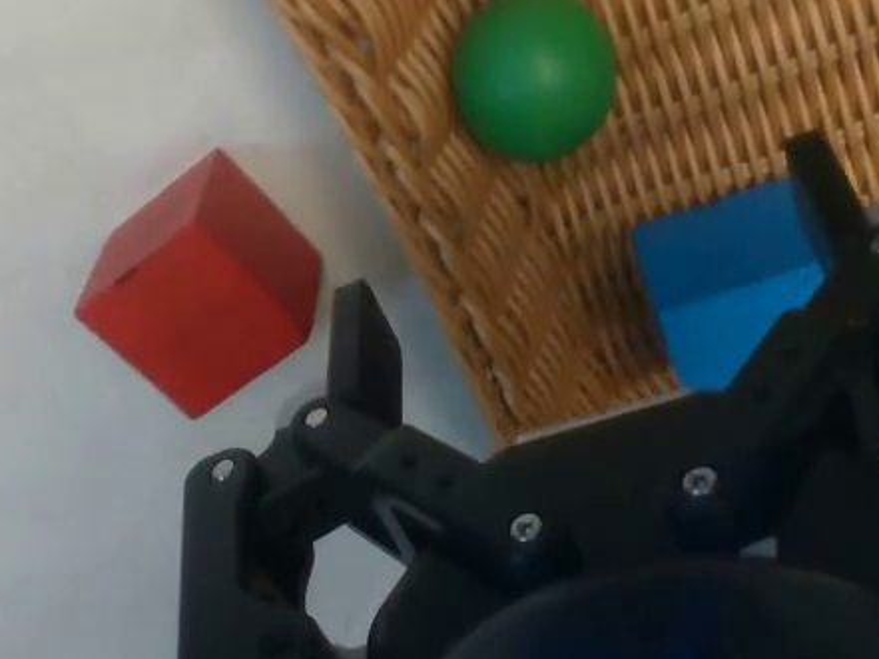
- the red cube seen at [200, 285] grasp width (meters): 0.067
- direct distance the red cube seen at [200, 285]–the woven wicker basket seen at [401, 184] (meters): 0.067
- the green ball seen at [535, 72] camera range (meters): 0.313
